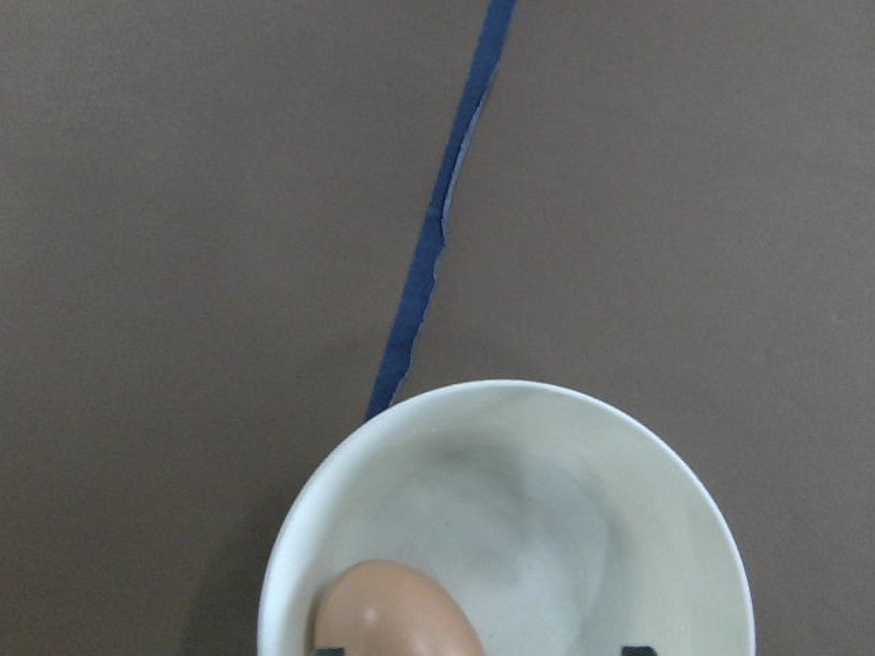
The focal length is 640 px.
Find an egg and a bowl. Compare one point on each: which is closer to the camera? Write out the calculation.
Egg: at (397, 612), depth ≈ 16.8 cm
Bowl: at (547, 463), depth ≈ 20.4 cm
Depths: 16.8 < 20.4
Answer: egg
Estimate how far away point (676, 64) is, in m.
0.236
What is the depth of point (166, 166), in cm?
22.6
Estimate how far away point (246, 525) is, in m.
0.204
